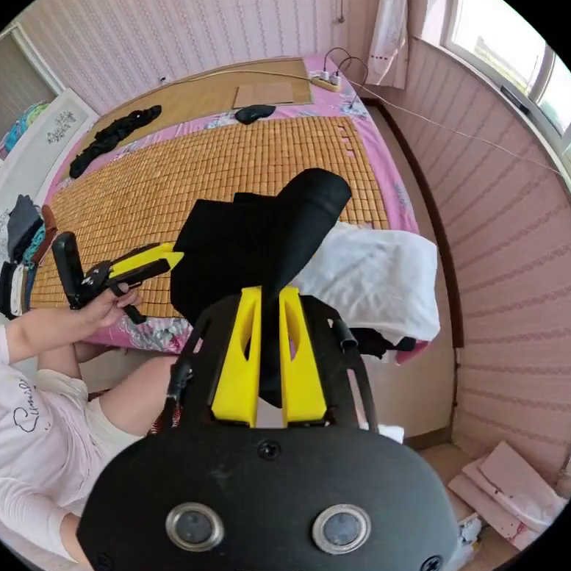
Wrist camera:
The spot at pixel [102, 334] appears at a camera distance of 485 mm.
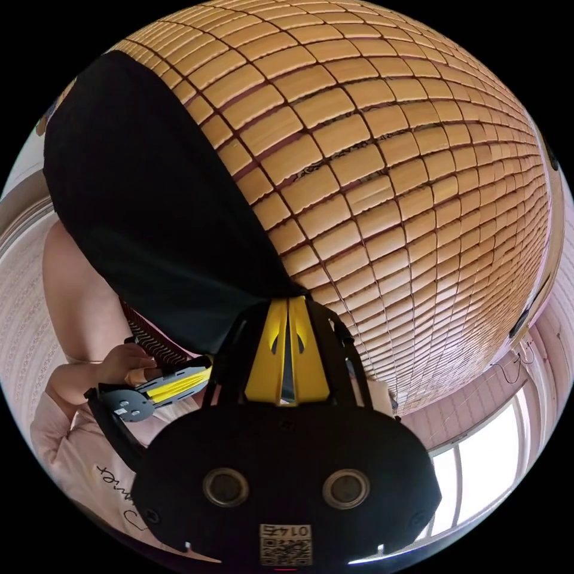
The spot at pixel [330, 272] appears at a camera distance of 145 mm.
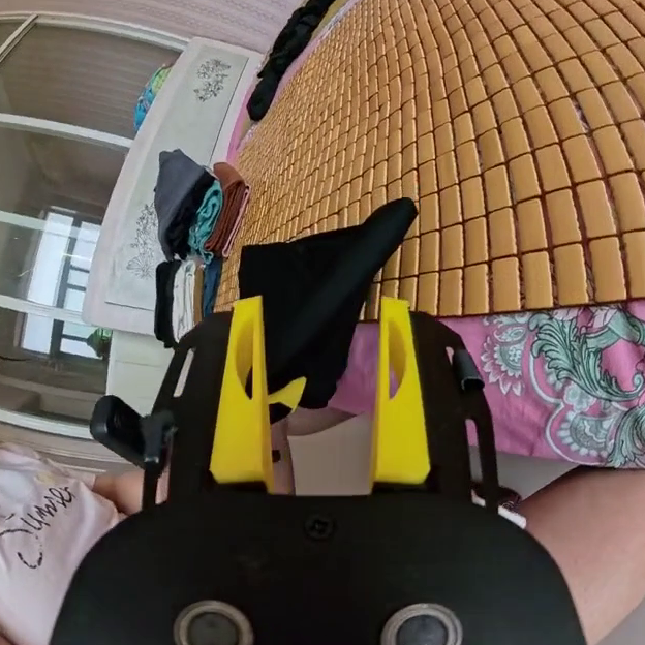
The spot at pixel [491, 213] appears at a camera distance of 184 mm.
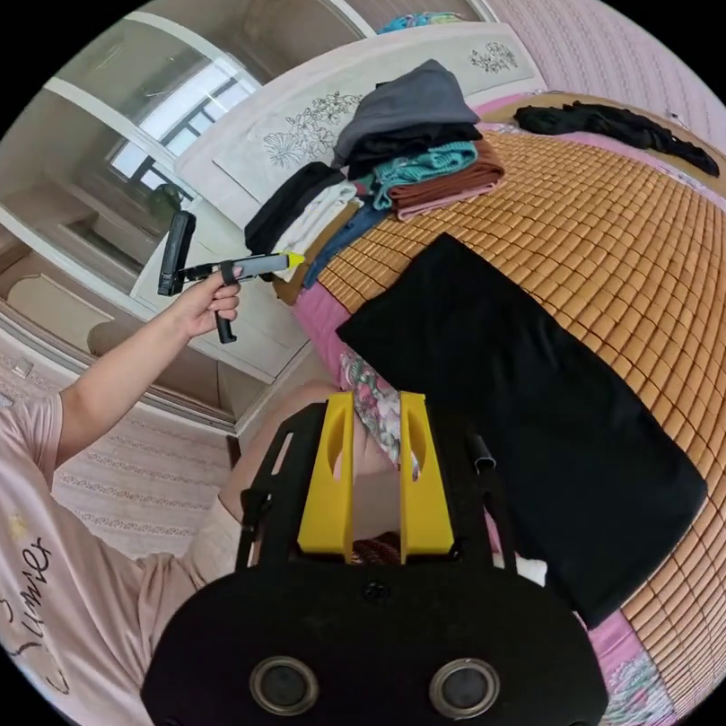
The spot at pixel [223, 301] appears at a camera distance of 315 mm.
